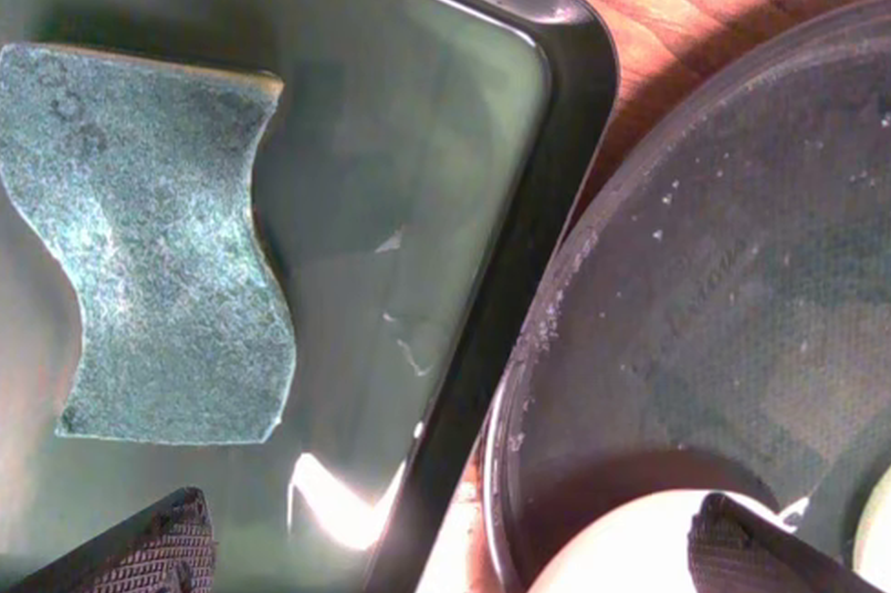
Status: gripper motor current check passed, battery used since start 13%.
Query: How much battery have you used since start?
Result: 13%
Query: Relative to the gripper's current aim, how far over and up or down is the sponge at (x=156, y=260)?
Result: Aiming the tool tip at the sponge at (x=156, y=260) without moving forward requires 8.6 centimetres left and 1.2 centimetres up.
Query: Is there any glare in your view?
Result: Yes, bright glare near the bottom.
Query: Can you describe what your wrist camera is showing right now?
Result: I'm looking down at a dark tray holding a wavy-sided, blue-green piece that looks like a scouring sponge. To the right is a round dark pan with a pale rounded object in it, and some reddish wood shows between the two. The dark textured tips of my gripper are visible along the bottom edge.
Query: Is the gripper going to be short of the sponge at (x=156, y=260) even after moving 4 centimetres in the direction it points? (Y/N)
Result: Y
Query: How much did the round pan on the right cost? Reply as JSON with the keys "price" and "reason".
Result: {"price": null, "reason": "I can't tell what the pan cost from a photo."}
